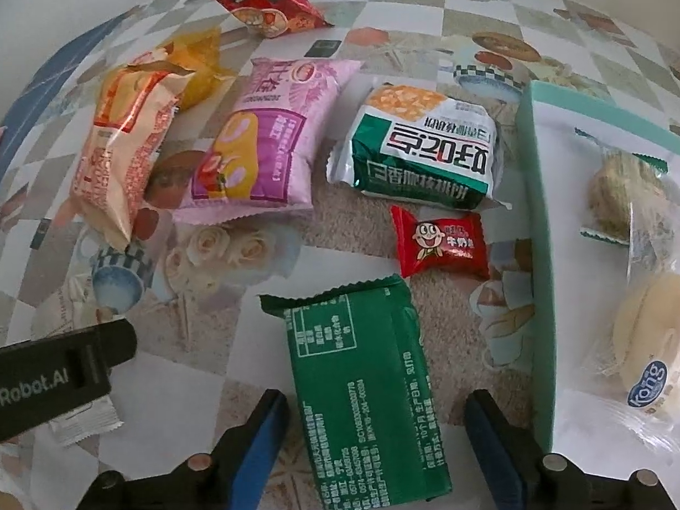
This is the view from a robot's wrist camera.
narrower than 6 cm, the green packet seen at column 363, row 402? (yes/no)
Yes.
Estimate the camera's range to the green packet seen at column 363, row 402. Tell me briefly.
Estimated at 9.6 cm.
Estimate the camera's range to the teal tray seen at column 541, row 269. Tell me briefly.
About 11.7 cm from the camera.
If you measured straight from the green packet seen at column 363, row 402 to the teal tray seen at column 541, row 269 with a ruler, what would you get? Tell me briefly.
Around 8.1 cm, point to point.
